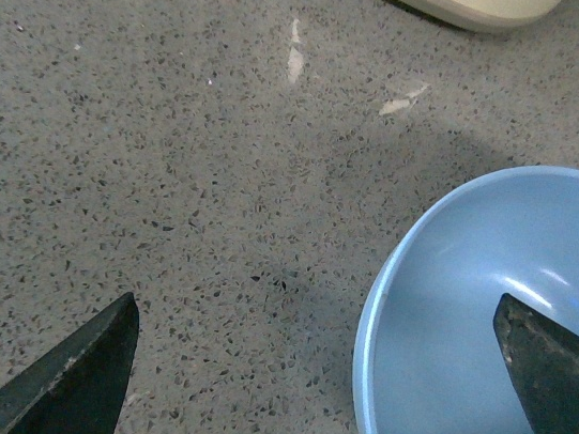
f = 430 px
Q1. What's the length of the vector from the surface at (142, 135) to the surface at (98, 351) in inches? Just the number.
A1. 4.6

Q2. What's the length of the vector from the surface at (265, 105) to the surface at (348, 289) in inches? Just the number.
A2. 3.5

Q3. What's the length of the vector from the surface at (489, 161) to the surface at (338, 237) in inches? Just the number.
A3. 3.4

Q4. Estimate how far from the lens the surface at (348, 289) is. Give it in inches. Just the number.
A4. 6.7

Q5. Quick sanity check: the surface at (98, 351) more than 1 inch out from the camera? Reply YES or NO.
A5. YES

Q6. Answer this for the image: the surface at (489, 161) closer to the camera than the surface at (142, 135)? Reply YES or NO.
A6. NO

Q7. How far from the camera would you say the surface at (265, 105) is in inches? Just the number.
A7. 7.5

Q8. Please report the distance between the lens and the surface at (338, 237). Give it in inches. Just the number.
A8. 7.0

